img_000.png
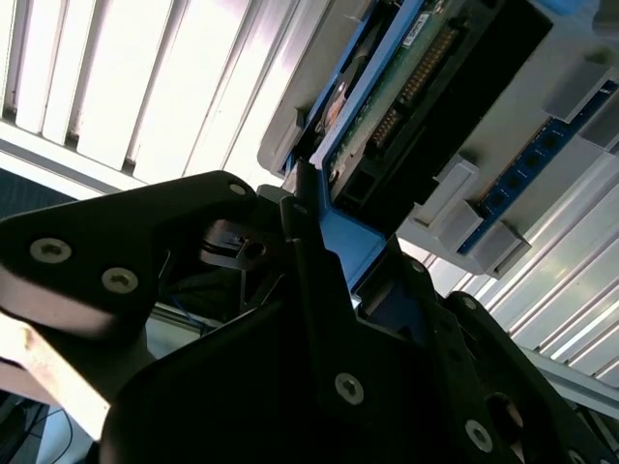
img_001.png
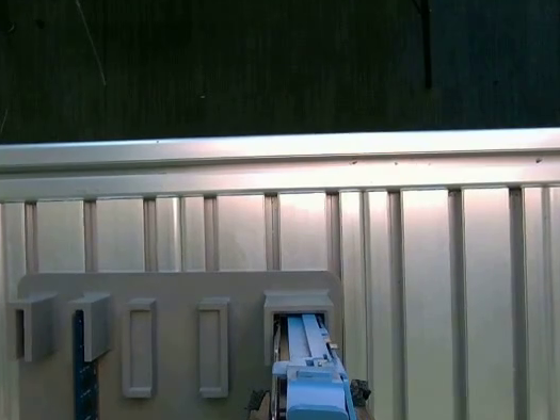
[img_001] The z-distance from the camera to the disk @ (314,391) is 12.2 centimetres.
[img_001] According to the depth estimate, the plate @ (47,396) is 26.2 centimetres from the camera.
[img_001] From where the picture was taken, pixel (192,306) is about 26.2 centimetres away.
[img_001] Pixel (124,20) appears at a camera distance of 112.0 centimetres.
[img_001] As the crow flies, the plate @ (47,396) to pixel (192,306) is 11.0 centimetres.
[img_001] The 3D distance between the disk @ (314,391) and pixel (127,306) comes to 16.8 centimetres.
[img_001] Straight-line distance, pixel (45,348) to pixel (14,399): 5.1 centimetres.
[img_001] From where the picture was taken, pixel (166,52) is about 111.5 centimetres away.
